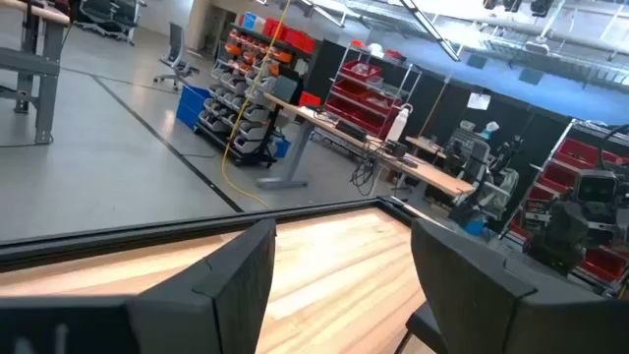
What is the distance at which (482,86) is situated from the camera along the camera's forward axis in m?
4.222

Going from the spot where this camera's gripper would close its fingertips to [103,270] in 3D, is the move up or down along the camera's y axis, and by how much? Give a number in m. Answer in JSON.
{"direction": "down", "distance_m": 0.069}

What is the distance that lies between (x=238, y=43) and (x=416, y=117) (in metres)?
2.571

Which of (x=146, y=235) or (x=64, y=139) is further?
(x=64, y=139)

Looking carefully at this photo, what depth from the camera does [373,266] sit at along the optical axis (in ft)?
1.690

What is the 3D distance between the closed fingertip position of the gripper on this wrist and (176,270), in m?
0.296

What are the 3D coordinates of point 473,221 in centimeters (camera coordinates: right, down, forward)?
(175.3, 46.8, 355.8)

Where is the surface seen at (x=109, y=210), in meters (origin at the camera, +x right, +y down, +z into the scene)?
(-1.147, 0.170, 1.743)

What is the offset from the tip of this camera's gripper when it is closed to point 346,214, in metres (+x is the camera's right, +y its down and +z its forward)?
(0.053, 0.056, 0.582)

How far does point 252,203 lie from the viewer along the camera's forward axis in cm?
252.7

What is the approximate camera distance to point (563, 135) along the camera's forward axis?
3.709 meters

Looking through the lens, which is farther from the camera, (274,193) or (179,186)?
(274,193)

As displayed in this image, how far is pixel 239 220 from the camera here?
46.5cm

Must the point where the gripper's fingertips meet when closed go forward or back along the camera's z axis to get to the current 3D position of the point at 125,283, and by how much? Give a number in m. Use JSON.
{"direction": "forward", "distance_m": 0.192}

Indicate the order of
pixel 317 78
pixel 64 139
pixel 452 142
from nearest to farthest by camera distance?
1. pixel 64 139
2. pixel 452 142
3. pixel 317 78

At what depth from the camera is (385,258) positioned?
1.851ft

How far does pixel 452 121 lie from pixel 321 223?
4.163m

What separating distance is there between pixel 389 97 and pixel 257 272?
14.378 ft

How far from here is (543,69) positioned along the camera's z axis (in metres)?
3.928

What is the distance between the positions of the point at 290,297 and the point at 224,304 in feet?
1.087

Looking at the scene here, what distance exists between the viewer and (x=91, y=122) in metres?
2.721

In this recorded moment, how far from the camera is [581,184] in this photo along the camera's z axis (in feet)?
1.629

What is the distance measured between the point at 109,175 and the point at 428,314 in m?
2.374

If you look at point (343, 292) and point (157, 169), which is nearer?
point (343, 292)

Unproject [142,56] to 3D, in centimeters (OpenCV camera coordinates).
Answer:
(-279.8, -198.4, 506.6)

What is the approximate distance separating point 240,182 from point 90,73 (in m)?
2.583

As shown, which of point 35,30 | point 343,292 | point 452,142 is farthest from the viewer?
point 452,142
